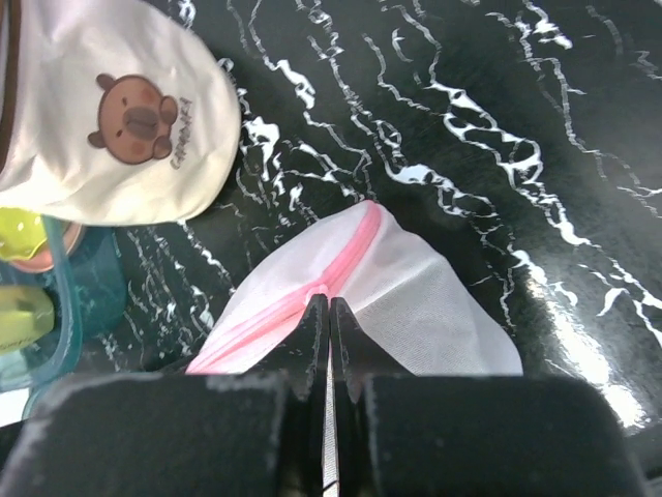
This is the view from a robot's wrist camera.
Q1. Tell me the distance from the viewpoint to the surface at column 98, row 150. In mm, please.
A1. 280 mm

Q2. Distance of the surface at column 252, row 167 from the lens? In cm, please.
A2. 36.9 cm

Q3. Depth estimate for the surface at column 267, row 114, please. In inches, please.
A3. 14.1 in

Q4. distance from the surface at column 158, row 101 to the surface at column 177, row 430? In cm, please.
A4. 32.0 cm

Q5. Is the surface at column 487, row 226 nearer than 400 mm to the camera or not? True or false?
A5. true

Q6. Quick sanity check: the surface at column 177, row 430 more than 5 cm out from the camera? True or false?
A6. false

